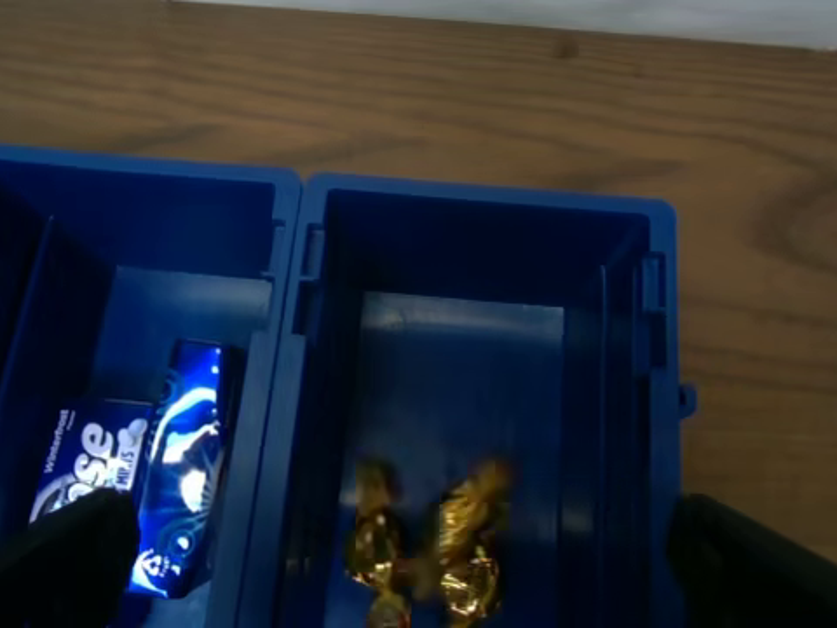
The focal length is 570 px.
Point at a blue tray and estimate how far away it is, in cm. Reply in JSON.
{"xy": [478, 346], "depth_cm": 22.1}
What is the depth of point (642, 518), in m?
0.135
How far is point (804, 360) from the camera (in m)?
0.225
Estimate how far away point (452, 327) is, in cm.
22.3
